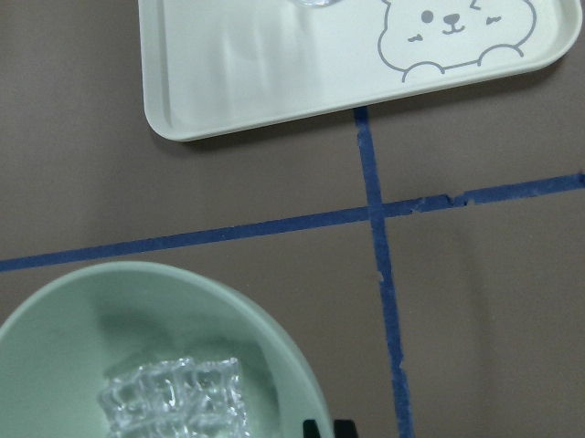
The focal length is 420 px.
Of pixel (10, 356) and pixel (332, 63), the one farther from the camera is pixel (332, 63).
Between pixel (47, 156) and pixel (470, 140), the one that comes first in depth is pixel (470, 140).
Going straight from pixel (340, 238) to pixel (521, 353) covers 0.13m.
Checking pixel (354, 23) against pixel (521, 353), the one with less depth is pixel (521, 353).
The photo places pixel (340, 238) at a depth of 0.30m.
